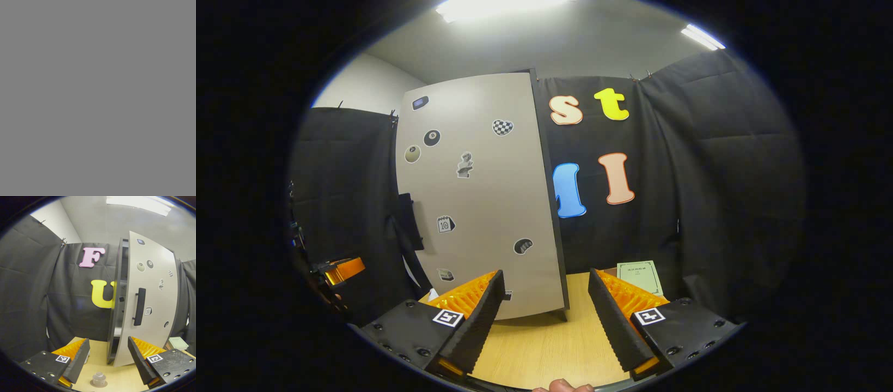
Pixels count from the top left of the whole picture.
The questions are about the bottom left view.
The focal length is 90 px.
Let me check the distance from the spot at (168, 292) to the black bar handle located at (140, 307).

Close to 22.9cm.

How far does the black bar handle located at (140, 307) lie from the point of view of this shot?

Depth: 30.7cm.

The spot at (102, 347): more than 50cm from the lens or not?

yes

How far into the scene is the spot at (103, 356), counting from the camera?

Roughly 58.9cm.

